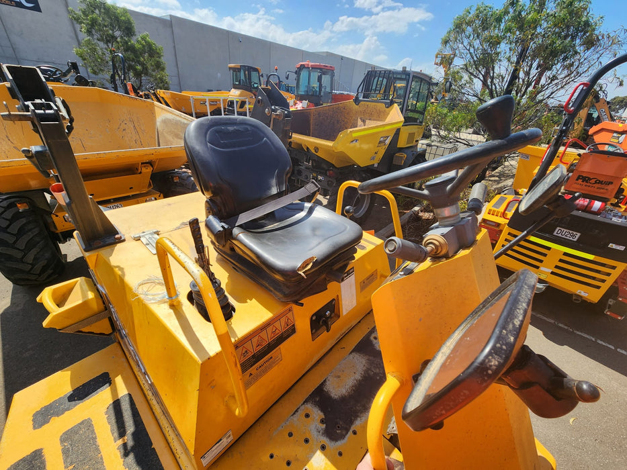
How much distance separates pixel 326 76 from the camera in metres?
13.8

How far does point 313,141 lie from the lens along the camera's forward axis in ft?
15.7

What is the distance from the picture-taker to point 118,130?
4574 millimetres

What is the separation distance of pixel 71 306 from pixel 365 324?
1.97m

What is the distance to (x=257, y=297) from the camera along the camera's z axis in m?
1.56

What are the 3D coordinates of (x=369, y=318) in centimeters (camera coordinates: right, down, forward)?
(45, 67, 221)

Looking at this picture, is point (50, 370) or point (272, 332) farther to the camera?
point (50, 370)

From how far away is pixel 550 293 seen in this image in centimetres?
353

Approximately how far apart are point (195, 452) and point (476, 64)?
9.10 metres

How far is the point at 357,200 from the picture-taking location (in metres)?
5.32

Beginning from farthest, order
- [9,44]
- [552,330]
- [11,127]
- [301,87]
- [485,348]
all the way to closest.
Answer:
1. [9,44]
2. [301,87]
3. [11,127]
4. [552,330]
5. [485,348]

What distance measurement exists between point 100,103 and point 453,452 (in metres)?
6.00

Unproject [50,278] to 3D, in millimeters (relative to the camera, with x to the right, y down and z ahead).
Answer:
(-2992, 492, 3117)

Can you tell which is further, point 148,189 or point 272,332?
point 148,189

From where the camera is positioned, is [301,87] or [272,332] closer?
[272,332]

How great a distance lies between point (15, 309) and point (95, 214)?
2.33 metres

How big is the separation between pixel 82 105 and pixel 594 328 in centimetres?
751

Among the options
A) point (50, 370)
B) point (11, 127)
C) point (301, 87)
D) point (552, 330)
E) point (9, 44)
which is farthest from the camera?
point (9, 44)

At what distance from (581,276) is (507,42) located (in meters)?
6.05

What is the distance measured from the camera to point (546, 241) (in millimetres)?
3012

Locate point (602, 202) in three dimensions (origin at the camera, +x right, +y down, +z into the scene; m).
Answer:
(2.86, -0.32, 2.72)

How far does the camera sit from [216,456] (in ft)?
4.28

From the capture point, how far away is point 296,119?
242 inches
